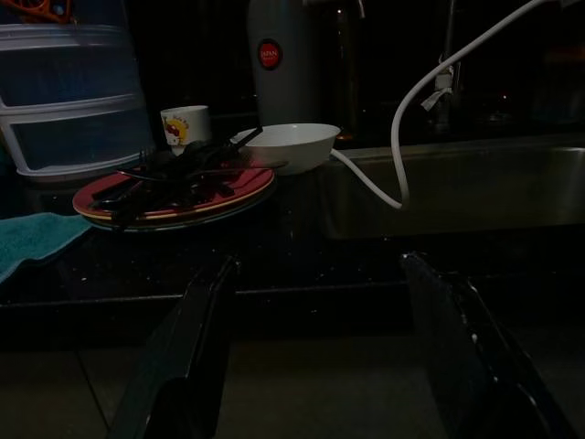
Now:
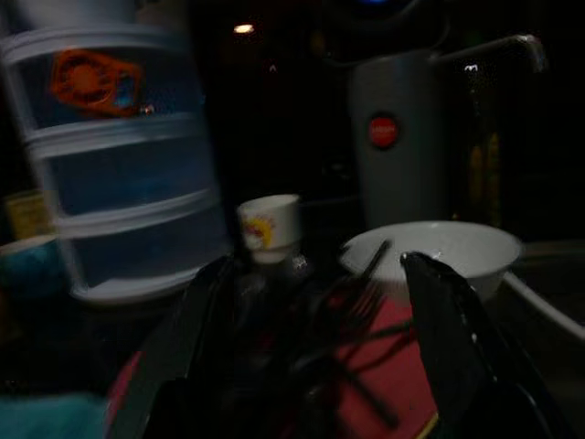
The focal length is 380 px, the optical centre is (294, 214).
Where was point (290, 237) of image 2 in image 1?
[200, 136]
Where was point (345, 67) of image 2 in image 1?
[242, 0]
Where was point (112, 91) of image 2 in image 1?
[47, 0]
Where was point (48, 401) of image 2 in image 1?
[24, 215]
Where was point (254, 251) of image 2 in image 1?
[172, 147]
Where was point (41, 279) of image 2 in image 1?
out of view
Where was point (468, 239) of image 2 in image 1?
[320, 132]
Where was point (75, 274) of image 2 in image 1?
[20, 156]
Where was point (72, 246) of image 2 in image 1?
[14, 131]
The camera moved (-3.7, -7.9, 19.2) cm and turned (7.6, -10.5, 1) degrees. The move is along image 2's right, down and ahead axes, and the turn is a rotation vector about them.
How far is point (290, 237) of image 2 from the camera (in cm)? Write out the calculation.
Match in image 1: (200, 136)
Lens distortion: small
With the camera's turn undone = (200, 136) rotated by (-7.6, 10.5, -1) degrees = (272, 190)
Parallax in y = 190 - 237 = -47 px
Pixels from centre = 190 - 214 = -24 px
Depth = (focal length * move down - pixels from centre * move ahead) / parallax = (380 * (-7.9) - (-24) * 19.2) / (-47) = (-3002 - (-460.8)) / (-47) = -2541.2 / (-47) = 54.1 cm
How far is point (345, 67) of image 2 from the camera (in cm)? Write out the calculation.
Match in image 1: (242, 0)
Lens distortion: small
With the camera's turn undone = (242, 0) rotated by (-7.6, 10.5, -1) degrees = (310, 64)
Parallax in x = 310 - 345 = -35 px
Pixels from centre = 310 - 294 = 16 px
Depth = (focal length * move right - pixels from centre * move ahead) / parallax = (380 * (-3.7) - 16 * 19.2) / (-35) = (-1406 - 307.2) / (-35) = -1713.2 / (-35) = 48.9 cm
